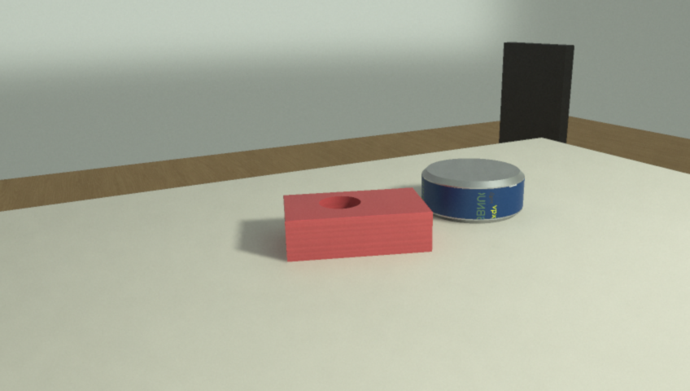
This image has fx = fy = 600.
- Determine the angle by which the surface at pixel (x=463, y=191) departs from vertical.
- approx. 1 degree
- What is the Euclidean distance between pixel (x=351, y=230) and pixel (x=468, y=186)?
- approx. 11.1 cm
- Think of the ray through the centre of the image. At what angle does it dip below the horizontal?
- approx. 17 degrees
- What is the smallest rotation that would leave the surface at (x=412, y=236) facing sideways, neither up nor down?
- approx. 0 degrees
